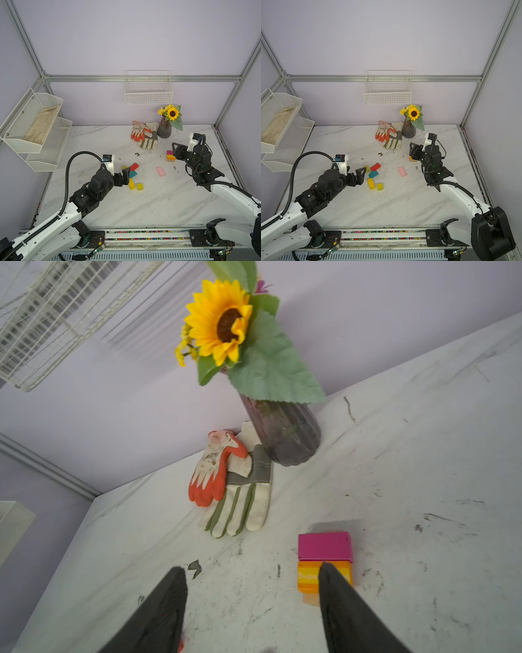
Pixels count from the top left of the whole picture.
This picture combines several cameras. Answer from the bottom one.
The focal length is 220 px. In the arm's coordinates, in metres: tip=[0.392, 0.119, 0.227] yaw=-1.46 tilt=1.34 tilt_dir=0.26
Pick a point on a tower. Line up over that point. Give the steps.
Tower: at (324, 548)
Going straight down, the gripper lands at: (359, 648)
Gap right in the picture ≈ -0.004 m
Gap up in the picture ≈ 0.082 m
Picture right, in the arm's axes = (cos(yaw), sin(yaw)) = (cos(-1.46), sin(-1.46)) = (0.111, -0.994)
Picture up, in the arm's axes = (-sin(yaw), cos(yaw)) = (0.994, 0.111)
Move = gap right × picture right + gap up × picture up = -0.004 × (0.111, -0.994) + 0.082 × (0.994, 0.111) = (0.081, 0.013) m
New position = tip + move = (0.392, 0.119) + (0.081, 0.013) = (0.473, 0.132) m
Length of the move = √(0.081² + 0.013²) = 0.082 m
Lined up to begin with (within 0.02 m)? 0.082 ≥ 0.02, so no
